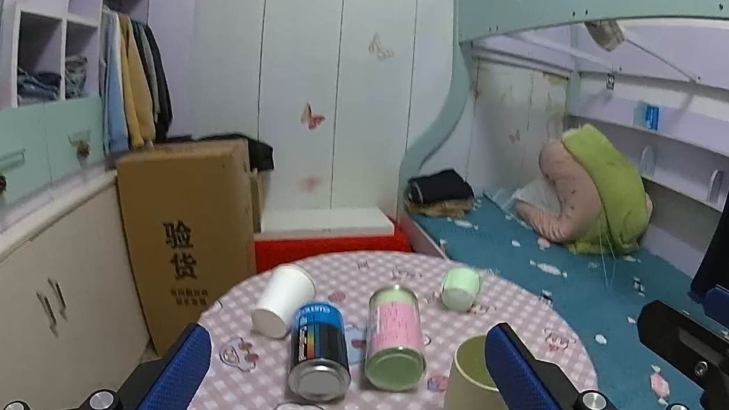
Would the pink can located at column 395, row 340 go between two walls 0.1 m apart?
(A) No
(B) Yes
B
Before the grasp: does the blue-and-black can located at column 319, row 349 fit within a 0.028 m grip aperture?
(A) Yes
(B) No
B
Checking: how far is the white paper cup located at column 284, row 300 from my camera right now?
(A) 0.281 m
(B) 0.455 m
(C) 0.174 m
B
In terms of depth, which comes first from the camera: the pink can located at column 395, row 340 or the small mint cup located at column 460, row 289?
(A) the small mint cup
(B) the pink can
B
